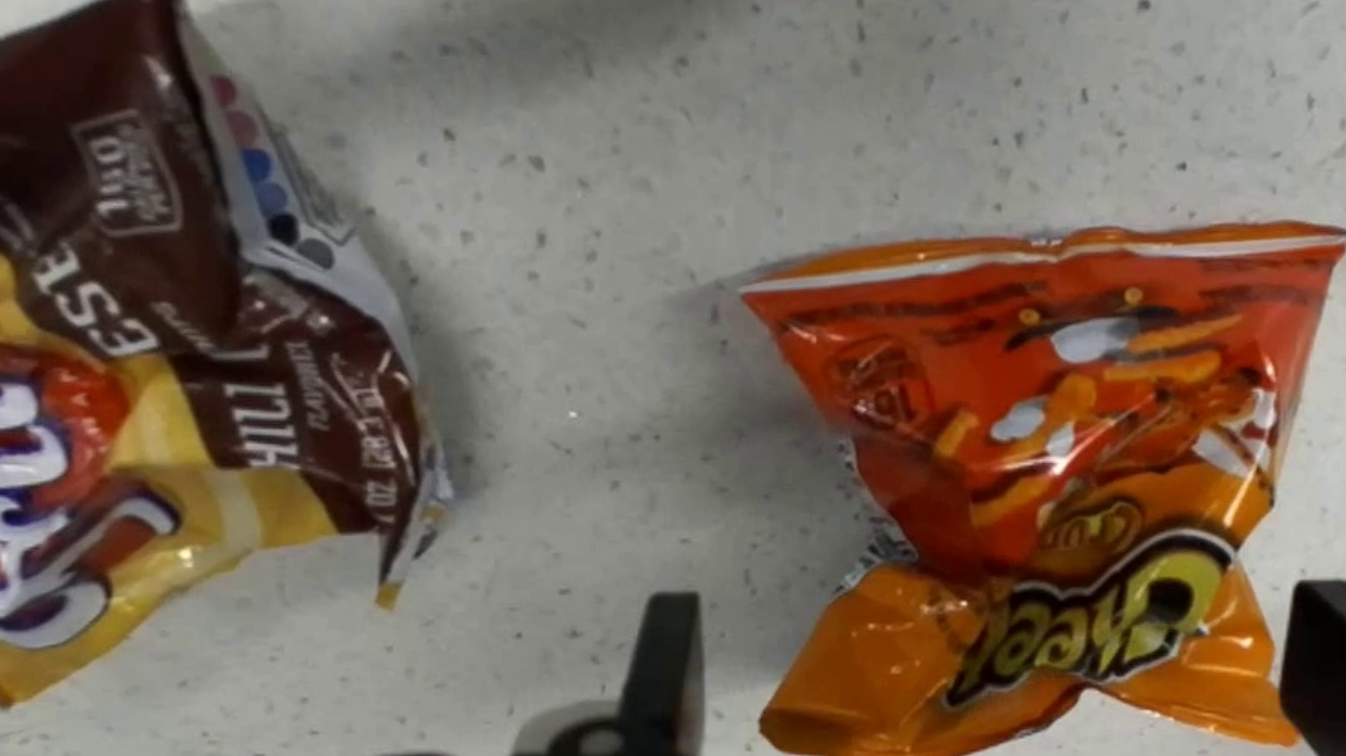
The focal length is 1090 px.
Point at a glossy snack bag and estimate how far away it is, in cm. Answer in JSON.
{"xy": [1062, 506], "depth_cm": 19.7}
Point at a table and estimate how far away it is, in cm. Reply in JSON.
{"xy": [572, 356], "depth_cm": 22.1}
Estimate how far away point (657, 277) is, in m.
0.21
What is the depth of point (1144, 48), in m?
0.20
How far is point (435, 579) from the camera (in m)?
0.25
